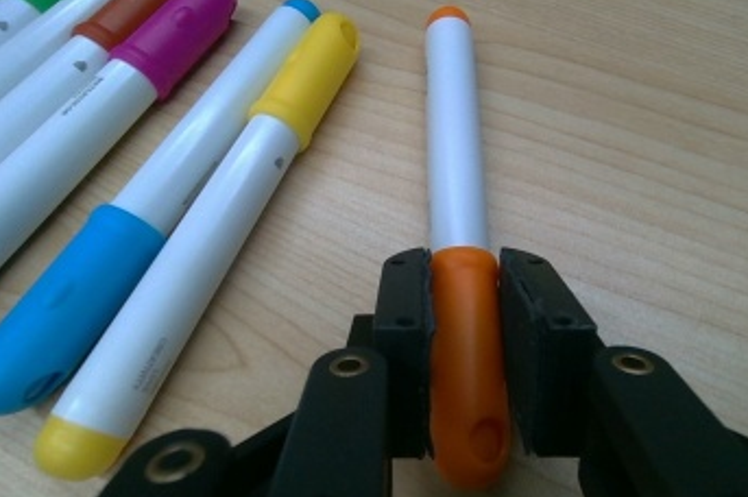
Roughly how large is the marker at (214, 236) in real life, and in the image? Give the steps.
True size ≈ 13.4 cm
Opposite edges: (56, 475), (354, 26)
Size in pixels = √((354 − 56)² + (475 − 26)²) = 539 px
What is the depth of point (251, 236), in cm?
12.6
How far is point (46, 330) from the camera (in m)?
0.099
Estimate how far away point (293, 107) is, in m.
0.131
